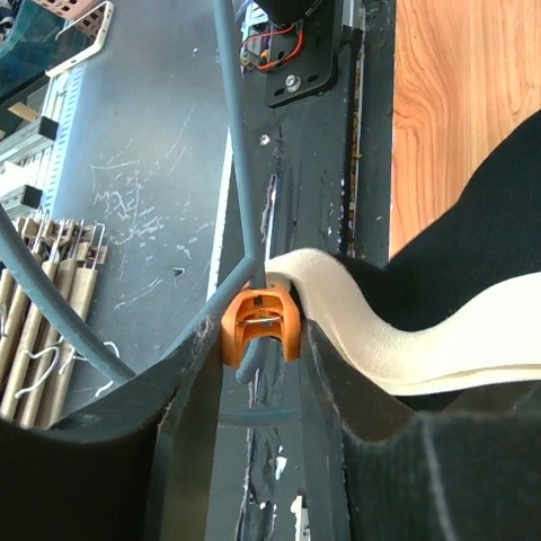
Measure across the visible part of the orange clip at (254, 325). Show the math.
True size ≈ 2.3 cm
Edge pixels: (221, 330), (301, 320)
Size in the image = sqrt((301 - 221)^2 + (330 - 320)^2) = 81 px
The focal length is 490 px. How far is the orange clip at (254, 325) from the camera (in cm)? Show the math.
Distance from the camera = focal length * true size / size in the image = 490 * 2.3 / 81 = 13.9 cm
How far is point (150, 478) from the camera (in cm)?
6.4
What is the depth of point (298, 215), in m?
0.374
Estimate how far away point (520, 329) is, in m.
0.178
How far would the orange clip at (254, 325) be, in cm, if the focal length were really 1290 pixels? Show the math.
Distance from the camera = focal length * true size / size in the image = 1290 * 2.3 / 81 = 36.6 cm
